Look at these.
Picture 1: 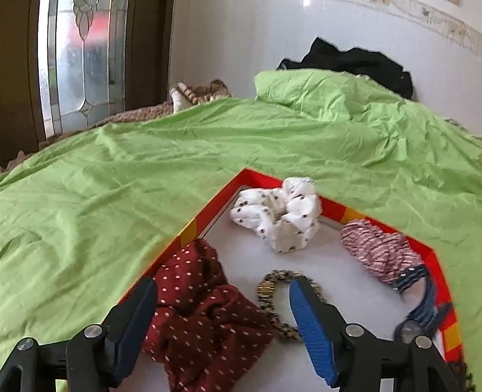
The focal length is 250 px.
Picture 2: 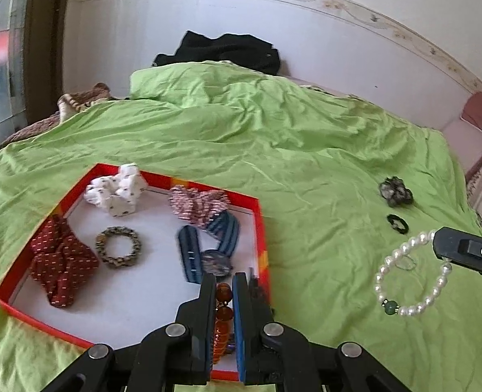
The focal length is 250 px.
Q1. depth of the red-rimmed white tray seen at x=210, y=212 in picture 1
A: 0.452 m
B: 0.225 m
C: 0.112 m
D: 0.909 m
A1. B

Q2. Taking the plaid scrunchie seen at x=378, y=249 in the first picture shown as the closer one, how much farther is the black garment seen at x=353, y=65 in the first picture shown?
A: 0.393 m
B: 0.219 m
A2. A

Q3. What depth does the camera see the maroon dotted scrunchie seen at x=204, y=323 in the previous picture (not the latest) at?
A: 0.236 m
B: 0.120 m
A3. B

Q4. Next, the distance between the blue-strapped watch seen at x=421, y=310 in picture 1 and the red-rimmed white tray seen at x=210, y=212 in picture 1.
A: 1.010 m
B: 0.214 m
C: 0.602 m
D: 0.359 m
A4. B

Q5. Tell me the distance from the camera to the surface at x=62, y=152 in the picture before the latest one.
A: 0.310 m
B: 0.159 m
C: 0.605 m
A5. A

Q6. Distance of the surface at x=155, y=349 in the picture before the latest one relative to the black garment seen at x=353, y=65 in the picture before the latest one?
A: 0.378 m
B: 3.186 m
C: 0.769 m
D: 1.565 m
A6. C

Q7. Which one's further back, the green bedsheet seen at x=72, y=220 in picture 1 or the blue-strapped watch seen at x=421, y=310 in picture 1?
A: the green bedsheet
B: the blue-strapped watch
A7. A

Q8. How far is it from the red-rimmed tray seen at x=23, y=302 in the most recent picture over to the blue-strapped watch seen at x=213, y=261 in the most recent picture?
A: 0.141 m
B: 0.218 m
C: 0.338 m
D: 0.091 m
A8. B

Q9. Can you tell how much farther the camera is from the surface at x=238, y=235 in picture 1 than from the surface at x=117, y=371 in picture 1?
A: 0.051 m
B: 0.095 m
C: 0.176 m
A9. C

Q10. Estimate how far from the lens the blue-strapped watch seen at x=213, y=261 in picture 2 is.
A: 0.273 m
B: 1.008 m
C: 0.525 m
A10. A

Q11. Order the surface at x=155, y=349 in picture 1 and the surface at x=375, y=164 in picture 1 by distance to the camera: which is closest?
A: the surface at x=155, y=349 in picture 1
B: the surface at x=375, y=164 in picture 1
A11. A

